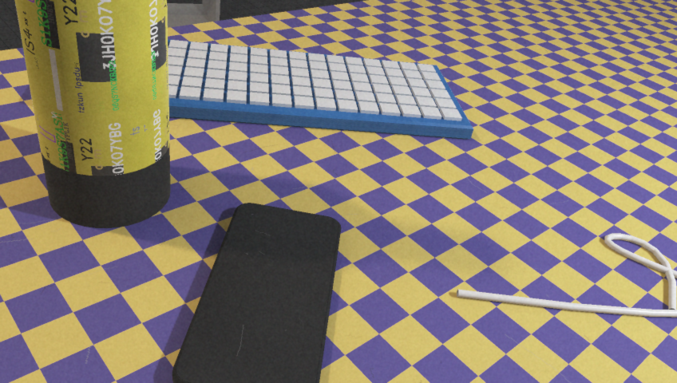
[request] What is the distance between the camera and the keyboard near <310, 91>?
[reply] 521 millimeters.
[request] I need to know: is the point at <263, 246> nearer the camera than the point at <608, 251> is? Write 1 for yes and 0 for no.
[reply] 1
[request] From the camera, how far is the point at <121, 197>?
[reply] 356 millimeters.
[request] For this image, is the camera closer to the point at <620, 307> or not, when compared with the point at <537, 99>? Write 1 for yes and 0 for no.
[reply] 1
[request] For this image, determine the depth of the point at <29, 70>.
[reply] 315 millimeters.
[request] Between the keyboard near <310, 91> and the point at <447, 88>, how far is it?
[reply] 143 millimeters.
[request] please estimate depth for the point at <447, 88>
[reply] 576 millimeters.
